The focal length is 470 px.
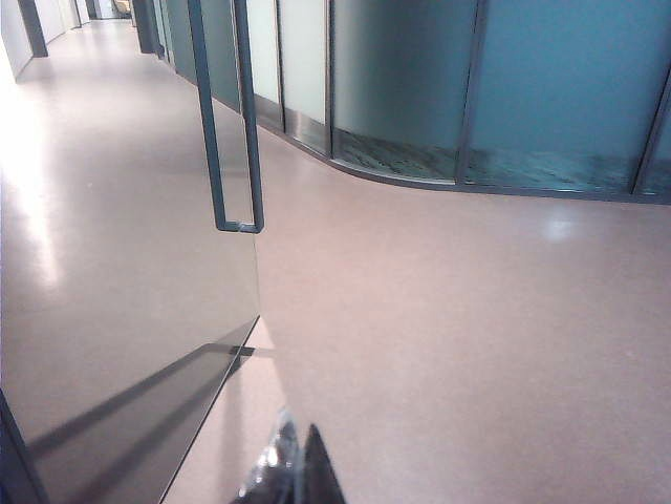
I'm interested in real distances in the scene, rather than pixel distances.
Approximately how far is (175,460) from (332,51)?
2413 millimetres

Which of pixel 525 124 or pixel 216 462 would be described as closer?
pixel 216 462

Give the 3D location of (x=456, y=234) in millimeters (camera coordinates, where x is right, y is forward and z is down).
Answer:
(534, 2266, -89)

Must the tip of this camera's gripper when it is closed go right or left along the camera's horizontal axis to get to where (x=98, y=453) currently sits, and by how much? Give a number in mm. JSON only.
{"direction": "left", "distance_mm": 404}

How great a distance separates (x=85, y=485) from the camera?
2.536 ft

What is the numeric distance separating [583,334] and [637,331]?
192 millimetres

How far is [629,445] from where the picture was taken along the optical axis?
3.873 ft

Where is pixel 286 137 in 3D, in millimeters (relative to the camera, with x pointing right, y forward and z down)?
(-439, 3618, -883)

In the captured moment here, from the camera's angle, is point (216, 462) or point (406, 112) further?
point (406, 112)

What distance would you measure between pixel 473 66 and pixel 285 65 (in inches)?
55.23

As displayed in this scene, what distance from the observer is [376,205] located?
101.50 inches

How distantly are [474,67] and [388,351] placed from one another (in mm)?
1681

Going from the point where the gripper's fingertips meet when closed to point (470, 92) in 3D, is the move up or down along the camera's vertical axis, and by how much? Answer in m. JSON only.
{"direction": "up", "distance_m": 0.888}

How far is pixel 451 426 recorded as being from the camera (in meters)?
1.23

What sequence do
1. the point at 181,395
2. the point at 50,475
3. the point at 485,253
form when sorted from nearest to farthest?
the point at 50,475 → the point at 181,395 → the point at 485,253

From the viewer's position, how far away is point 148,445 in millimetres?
966

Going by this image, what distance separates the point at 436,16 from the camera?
239.6 centimetres

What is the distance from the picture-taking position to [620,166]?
2609 mm

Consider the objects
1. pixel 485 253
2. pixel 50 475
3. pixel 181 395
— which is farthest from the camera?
pixel 485 253

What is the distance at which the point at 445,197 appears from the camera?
2.69 metres

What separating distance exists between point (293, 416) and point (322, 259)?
87.0 centimetres

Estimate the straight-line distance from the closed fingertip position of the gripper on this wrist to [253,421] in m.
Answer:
1.25

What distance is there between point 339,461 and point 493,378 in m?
0.53

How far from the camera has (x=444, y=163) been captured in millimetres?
2764

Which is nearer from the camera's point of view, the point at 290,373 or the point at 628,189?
the point at 290,373

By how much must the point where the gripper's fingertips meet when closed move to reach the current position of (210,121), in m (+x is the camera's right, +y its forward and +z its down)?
(-0.324, 1.092, -0.366)

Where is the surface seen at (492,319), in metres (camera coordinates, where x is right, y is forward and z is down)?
(0.514, 1.658, 0.231)
